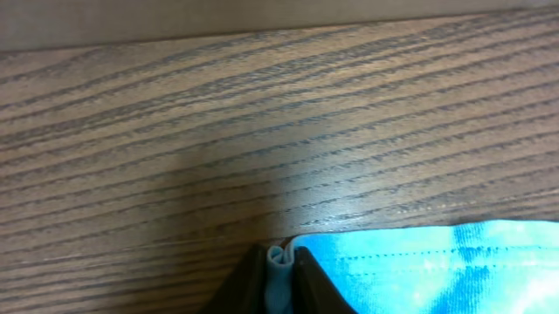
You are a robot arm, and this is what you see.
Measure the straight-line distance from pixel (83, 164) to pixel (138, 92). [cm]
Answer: About 3.4 cm.
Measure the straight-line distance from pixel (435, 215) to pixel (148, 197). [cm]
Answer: About 10.7 cm.
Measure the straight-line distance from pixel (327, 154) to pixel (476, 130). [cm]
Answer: About 6.3 cm.
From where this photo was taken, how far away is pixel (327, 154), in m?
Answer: About 0.110 m.
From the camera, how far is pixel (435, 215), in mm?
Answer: About 106 mm.
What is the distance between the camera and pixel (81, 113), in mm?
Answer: About 110 mm.
